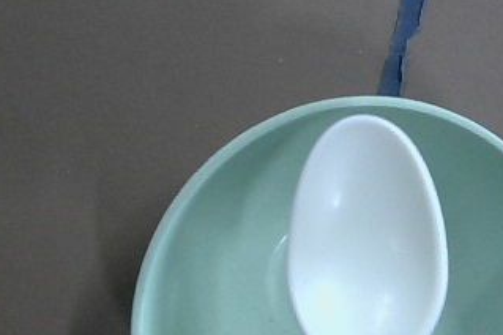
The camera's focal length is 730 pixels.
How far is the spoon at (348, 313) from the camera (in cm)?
17.1
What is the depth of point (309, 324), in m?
0.173
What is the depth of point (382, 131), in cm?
19.5
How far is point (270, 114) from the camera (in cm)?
26.4
